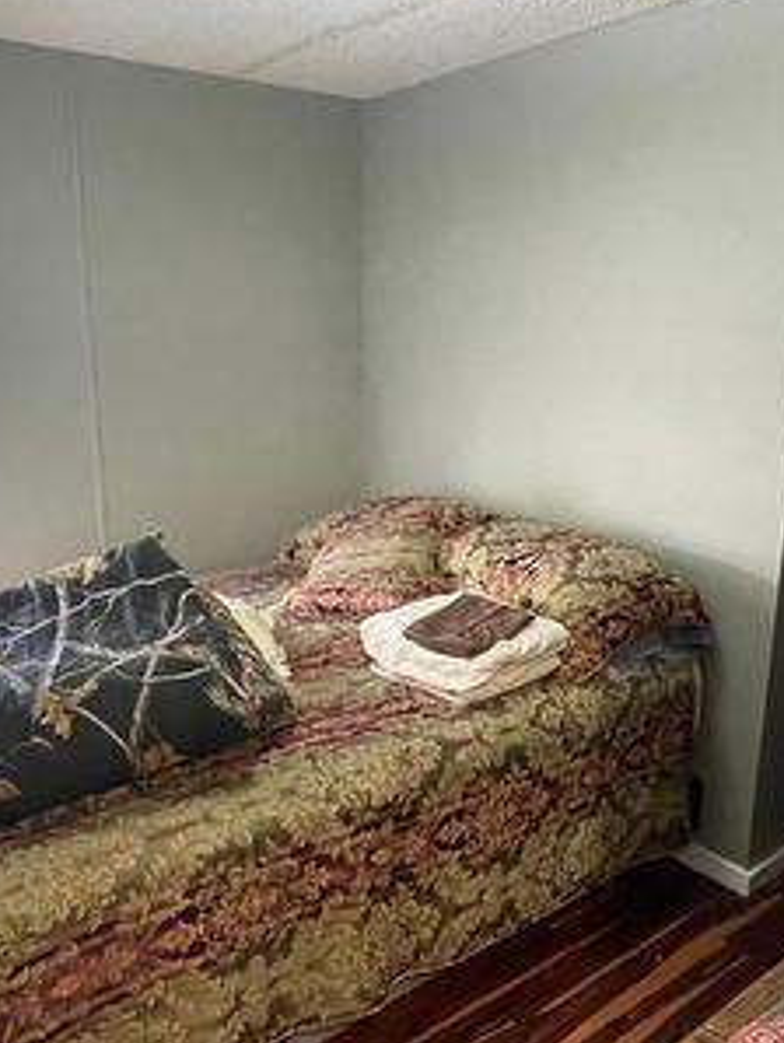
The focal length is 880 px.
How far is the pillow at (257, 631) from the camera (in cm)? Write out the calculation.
Opposite edges: (217, 590), (286, 681)
Real size ≈ 29.8 cm
Size in the image = √((286 − 217)² + (681 − 590)²) = 114 px
Depth = focal length × real size ÷ size in the image = 880 × 29.8 ÷ 114 = 230.0 cm
